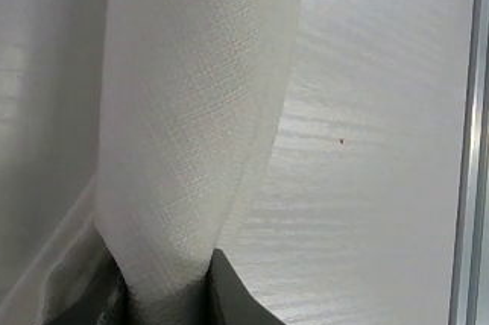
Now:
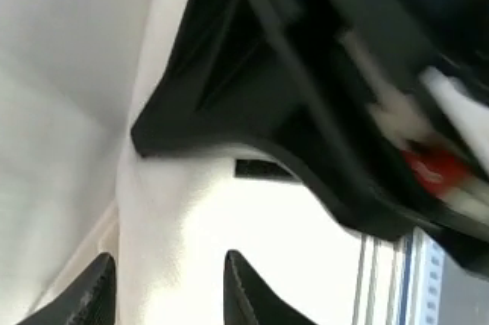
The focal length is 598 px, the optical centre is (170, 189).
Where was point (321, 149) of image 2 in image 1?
moved
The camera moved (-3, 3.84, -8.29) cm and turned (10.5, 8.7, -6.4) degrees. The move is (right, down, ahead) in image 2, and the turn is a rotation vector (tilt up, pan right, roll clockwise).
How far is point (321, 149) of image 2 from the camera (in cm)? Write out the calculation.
Same point in image 1: it moved, so can't triangulate
Estimated depth ≈ 13.2 cm
